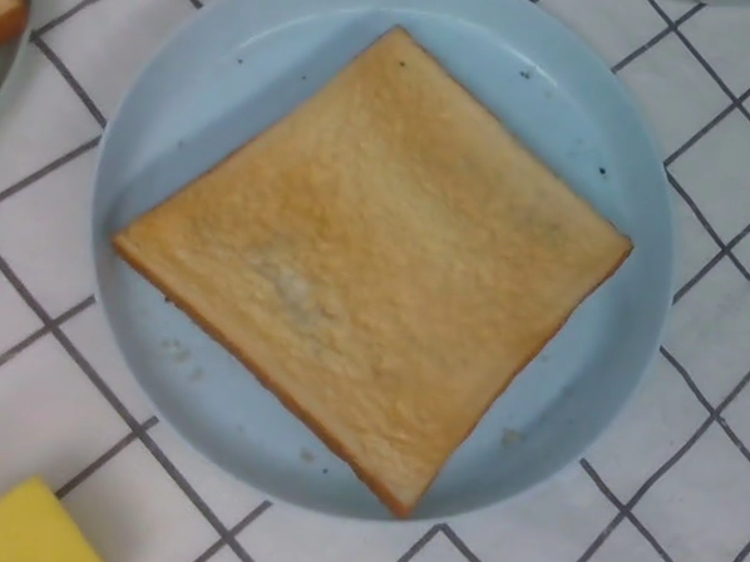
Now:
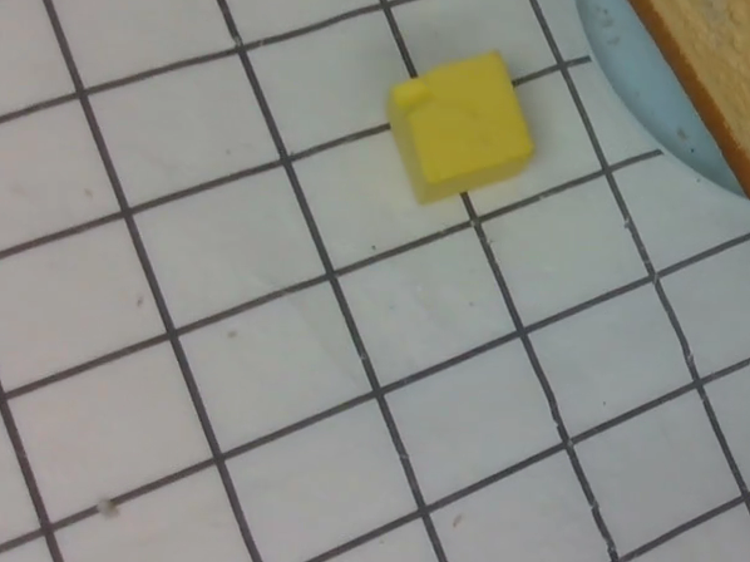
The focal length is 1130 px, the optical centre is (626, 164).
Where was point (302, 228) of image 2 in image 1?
out of view
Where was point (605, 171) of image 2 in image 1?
[225, 538]
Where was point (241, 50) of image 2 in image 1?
out of view
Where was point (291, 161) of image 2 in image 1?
out of view
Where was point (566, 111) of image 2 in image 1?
[158, 484]
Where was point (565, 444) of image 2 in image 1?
out of view
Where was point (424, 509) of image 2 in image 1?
out of view
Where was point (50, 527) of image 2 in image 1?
out of view
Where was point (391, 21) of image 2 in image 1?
out of view
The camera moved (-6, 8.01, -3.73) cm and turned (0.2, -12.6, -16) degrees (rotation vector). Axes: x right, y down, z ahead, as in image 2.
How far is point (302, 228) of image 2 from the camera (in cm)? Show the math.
Same point in image 1: out of view, so can't triangulate
Depth by eye ≈ 35.6 cm
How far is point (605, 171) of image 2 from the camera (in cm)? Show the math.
Same point in image 1: (225, 538)
Lens distortion: small
Corrected for the turn = (225, 538) rotated by (-0.2, 12.6, 16) degrees = (404, 436)
Parallax in y = 436 - 171 = 265 px
Pixels from centre = 436 - 164 = 272 px
Depth = (focal length × move down - pixels from centre × move ahead) / parallax = (1130 × 8.01 - 272 × (-3.73)) / 265 = (9051.3 - (-1014.56)) / 265 = 10065.86 / 265 = 38.0 cm
